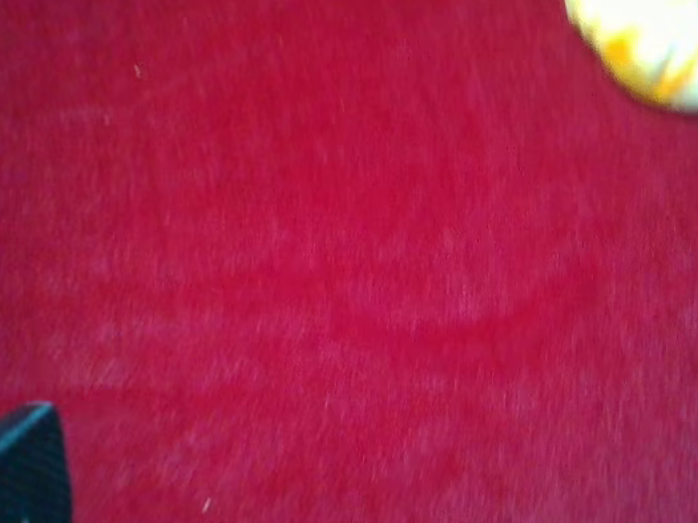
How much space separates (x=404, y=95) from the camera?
15.78 inches

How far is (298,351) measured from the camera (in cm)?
36.5

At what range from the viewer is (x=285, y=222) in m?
0.39

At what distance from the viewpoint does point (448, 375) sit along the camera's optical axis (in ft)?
1.17

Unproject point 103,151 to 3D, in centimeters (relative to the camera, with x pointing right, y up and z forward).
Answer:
(-12.1, 5.4, 40.3)

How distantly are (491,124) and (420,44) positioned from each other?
0.06 meters

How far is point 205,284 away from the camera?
37.8 centimetres

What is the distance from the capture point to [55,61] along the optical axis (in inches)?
16.52

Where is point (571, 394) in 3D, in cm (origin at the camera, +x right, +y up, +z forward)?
(9.7, -5.8, 35.1)

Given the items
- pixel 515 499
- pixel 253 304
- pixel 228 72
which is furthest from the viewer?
pixel 228 72

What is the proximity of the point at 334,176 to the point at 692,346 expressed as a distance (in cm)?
18.1

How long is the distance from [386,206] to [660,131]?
13.7 centimetres

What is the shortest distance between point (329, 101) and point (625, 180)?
0.15m

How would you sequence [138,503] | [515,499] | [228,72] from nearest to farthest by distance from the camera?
[138,503] → [515,499] → [228,72]

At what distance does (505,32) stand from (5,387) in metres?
0.29

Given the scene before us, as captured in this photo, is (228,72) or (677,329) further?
(228,72)

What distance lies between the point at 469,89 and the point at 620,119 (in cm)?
7.4

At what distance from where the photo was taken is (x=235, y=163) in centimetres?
39.6

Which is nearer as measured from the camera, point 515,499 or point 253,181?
point 515,499

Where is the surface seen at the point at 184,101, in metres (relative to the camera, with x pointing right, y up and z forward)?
(-0.082, 0.080, 0.408)

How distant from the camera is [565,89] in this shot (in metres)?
0.40

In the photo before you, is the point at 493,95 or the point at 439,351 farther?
the point at 493,95

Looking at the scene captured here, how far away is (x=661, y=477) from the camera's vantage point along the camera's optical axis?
0.12 meters
